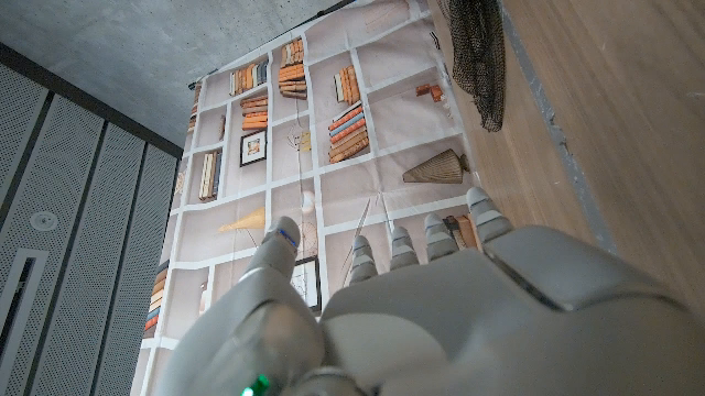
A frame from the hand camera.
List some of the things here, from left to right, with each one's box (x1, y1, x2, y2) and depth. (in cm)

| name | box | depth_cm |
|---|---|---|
| bookshelf print backdrop | [132, 0, 476, 395] | 67.7 |
| black mesh net | [438, 0, 506, 132] | 32.4 |

